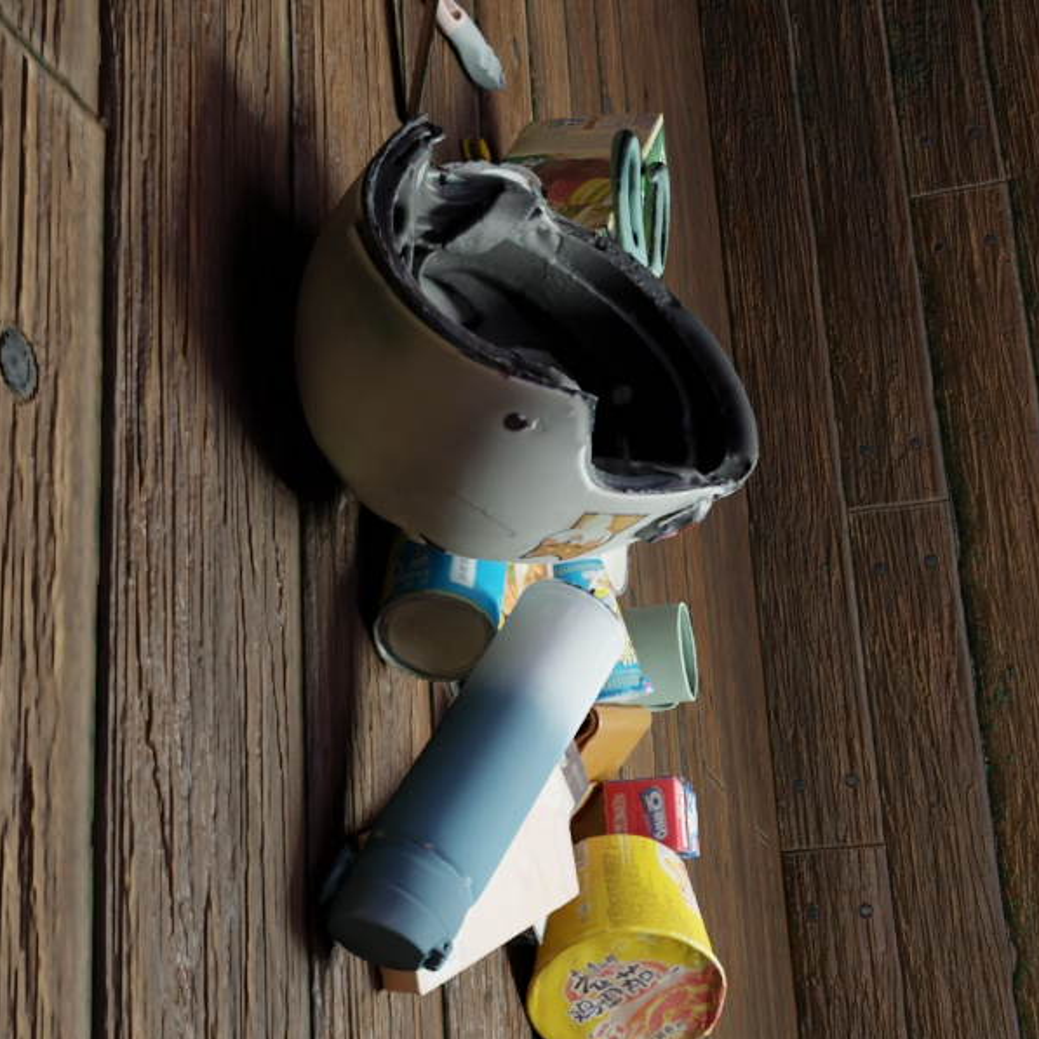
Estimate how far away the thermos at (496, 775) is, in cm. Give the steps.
Edges: (592, 594), (365, 960)
Real span across the line of sight ~ 21.5 cm
Apparent span = sqrt((592 - 365)**2 + (960 - 594)**2) = 431 px
Focal length ~ 1600 px
Distance = focal length * real span / apparent span = 1600 * 21.5 / 431 = 79.8 cm
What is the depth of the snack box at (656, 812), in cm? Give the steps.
Edges: (606, 817), (698, 817)
Real span across the line of sight ~ 7.3 cm
Apparent span = 698 - 606 = 92 px
Distance = focal length * real span / apparent span = 1600 * 7.3 / 92 = 127.0 cm
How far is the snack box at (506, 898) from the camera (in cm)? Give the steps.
Edges: (579, 756), (385, 988)
Real span across the line of sight ~ 16.5 cm
Apparent span = sqrt((579 - 385)**2 + (988 - 756)**2) = 302 px
Distance = focal length * real span / apparent span = 1600 * 16.5 / 302 = 87.4 cm
